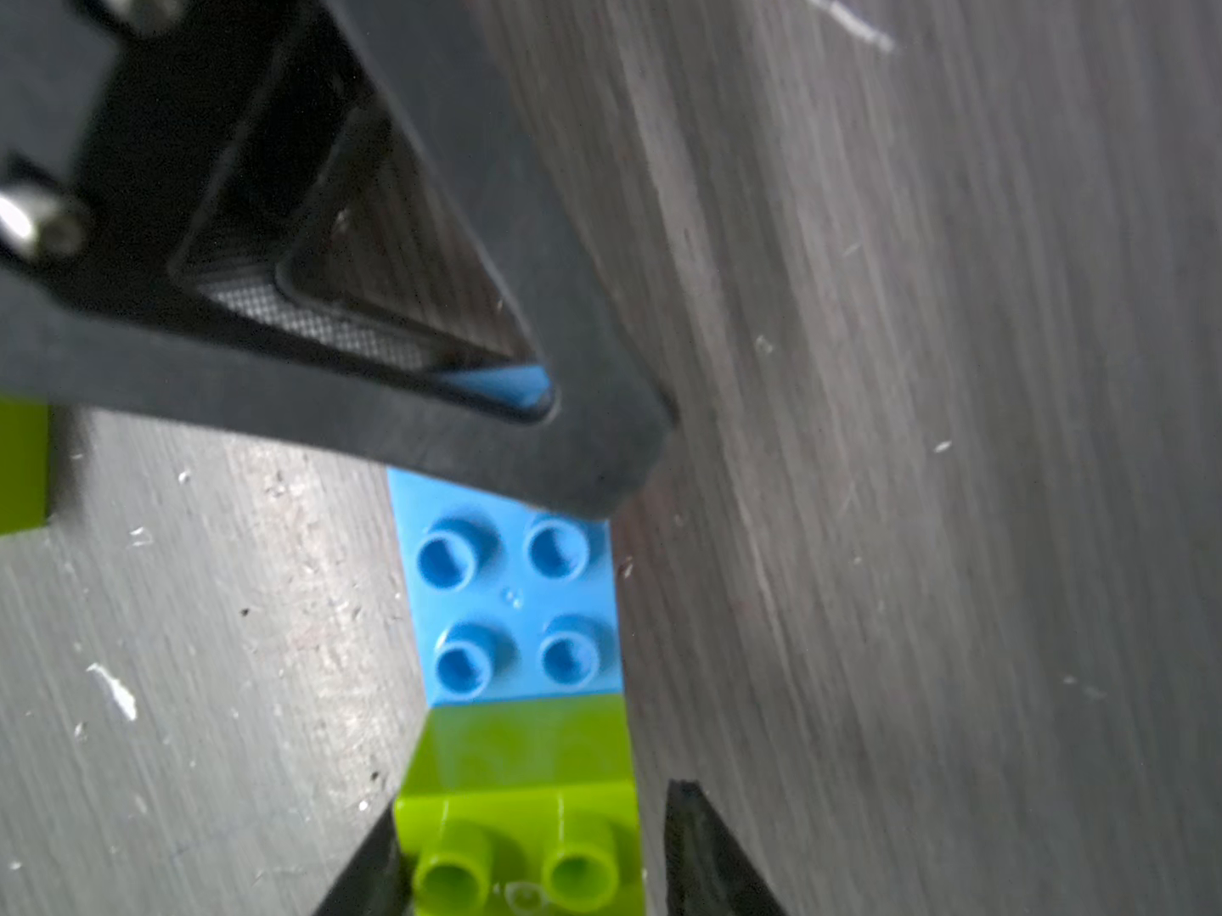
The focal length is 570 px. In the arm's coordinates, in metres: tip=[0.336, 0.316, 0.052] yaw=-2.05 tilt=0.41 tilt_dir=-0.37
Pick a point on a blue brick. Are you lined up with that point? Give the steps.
Blue brick: at (509, 570)
Going straight down, the gripper lands at: (570, 809)
Gap right in the picture ≈ -0.010 m
Gap up in the picture ≈ 0.039 m
Picture right, in the arm's axes = (cos(yaw), sin(yaw)) = (cos(-2.05), sin(-2.05)) = (-0.461, -0.887)
Picture up, in the arm's axes = (-sin(yaw), cos(yaw)) = (0.887, -0.461)
Move = gap right × picture right + gap up × picture up = -0.010 × (-0.461, -0.887) + 0.039 × (0.887, -0.461) = (0.039, -0.009) m
Goal = tip + move = (0.336, 0.316) + (0.039, -0.009) = (0.375, 0.307) m
Length of the move = √(0.039² + (-0.009)²) = 0.040 m
Lined up (within 0.02 m)? 0.040 ≥ 0.02, so no
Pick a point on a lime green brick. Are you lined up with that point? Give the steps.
Lime green brick: at (515, 810)
Going straight down, the gripper lands at: (570, 809)
Gap right in the picture ≈ -0.006 m
Gap up in the picture ≈ 0.012 m
Picture right, in the arm's axes = (cos(yaw), sin(yaw)) = (cos(-2.05), sin(-2.05)) = (-0.461, -0.887)
Picture up, in the arm's axes = (-sin(yaw), cos(yaw)) = (0.887, -0.461)
Move = gap right × picture right + gap up × picture up = -0.006 × (-0.461, -0.887) + 0.012 × (0.887, -0.461) = (0.013, 0.000) m
Goal = tip + move = (0.336, 0.316) + (0.013, 0.000) = (0.349, 0.316) m
Length of the move = √(0.013² + 0.000²) = 0.013 m
Lined up (within 0.02 m)? 0.013 < 0.02, so yes
